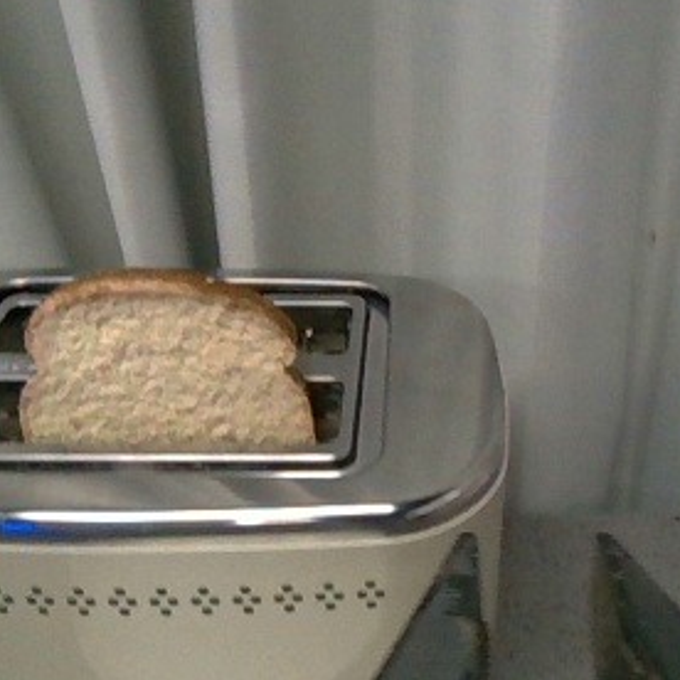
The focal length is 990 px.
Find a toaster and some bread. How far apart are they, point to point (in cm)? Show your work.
Toaster: at (134, 550), depth ~ 30.3 cm
Bread: at (166, 368), depth ~ 33.8 cm
Offset across the image ~ 5.5 cm
Depth offset = 33.8 - 30.3 = 3.5 cm
Distance = sqrt(offset across the image**2 + depth offset**2) = sqrt(5.5**2 + 3.5**2) = 6.5 cm
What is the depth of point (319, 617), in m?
0.33
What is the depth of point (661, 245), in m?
0.55
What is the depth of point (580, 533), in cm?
55.8
